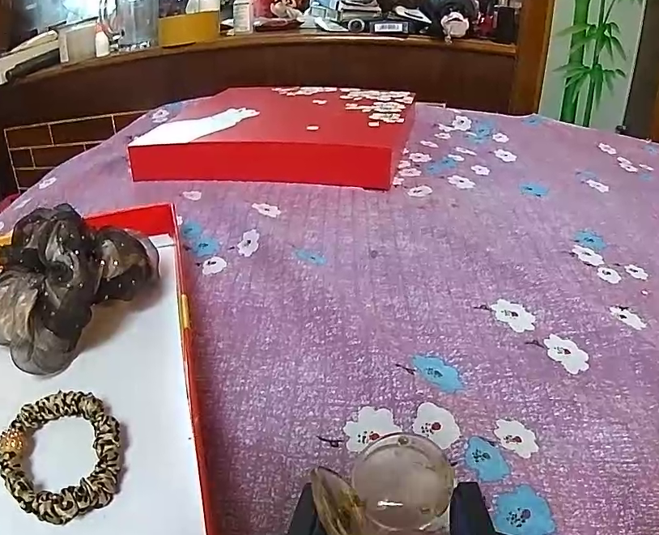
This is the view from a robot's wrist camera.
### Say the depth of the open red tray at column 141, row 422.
Measured from the camera, the open red tray at column 141, row 422 is 18.7 cm away.

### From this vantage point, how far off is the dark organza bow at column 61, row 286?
The distance from the camera to the dark organza bow at column 61, row 286 is 20.4 cm.

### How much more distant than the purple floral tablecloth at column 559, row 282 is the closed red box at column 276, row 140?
The camera's distance to the closed red box at column 276, row 140 is greater than its distance to the purple floral tablecloth at column 559, row 282 by 12.0 cm.

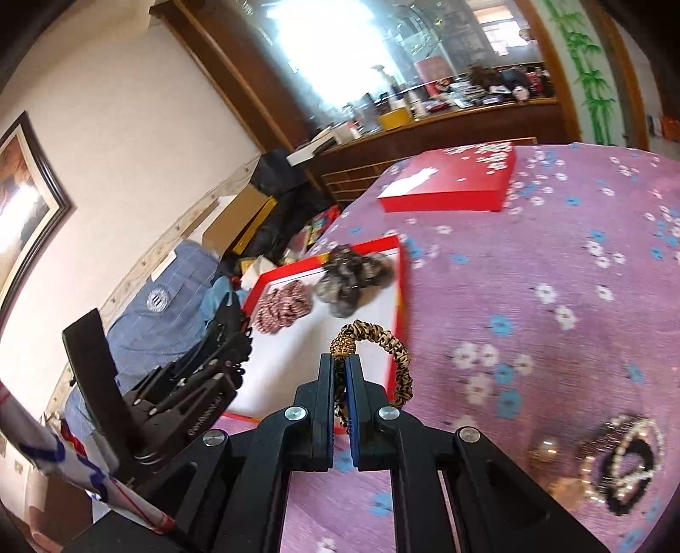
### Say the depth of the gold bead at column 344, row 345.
Measured from the camera, the gold bead at column 344, row 345 is 13.4 cm away.

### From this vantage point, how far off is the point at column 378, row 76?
The distance from the camera to the point at column 378, row 76 is 76.6 cm.

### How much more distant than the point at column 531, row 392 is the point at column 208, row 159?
The camera's distance to the point at column 208, row 159 is greater than its distance to the point at column 531, row 392 by 120.7 cm.

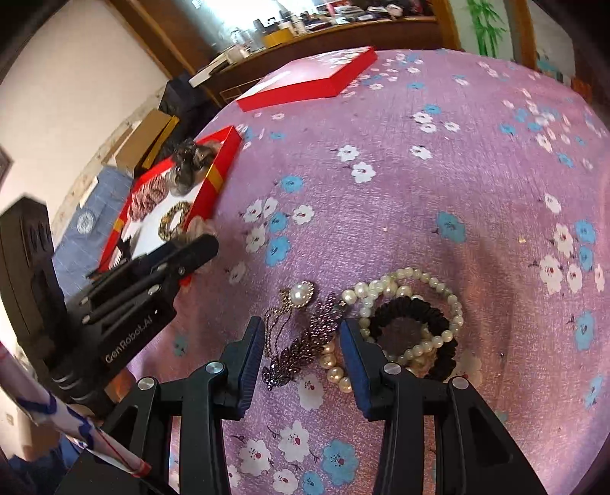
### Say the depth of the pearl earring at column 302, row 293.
Measured from the camera, the pearl earring at column 302, row 293 is 15.6 cm away.

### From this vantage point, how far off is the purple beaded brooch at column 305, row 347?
The distance from the camera to the purple beaded brooch at column 305, row 347 is 13.5 cm.

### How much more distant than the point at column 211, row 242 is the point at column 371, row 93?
The camera's distance to the point at column 371, row 93 is greater than its distance to the point at column 211, row 242 by 10.6 cm.

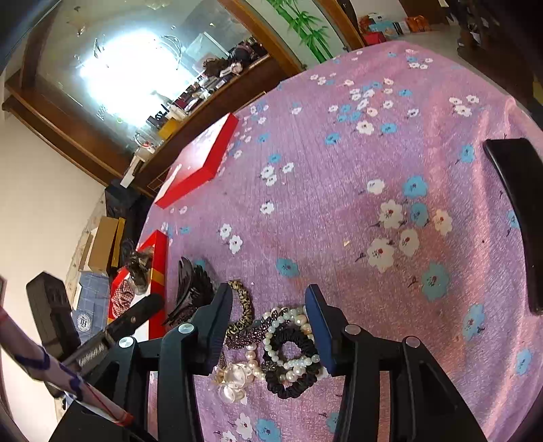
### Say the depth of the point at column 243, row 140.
Measured from the camera, the point at column 243, row 140 is 41.7 cm away.

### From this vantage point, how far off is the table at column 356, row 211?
The distance from the camera to the table at column 356, row 211 is 17.8 cm.

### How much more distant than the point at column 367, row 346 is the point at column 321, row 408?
The camera's distance to the point at column 321, row 408 is greater than its distance to the point at column 367, row 346 by 4.9 cm.

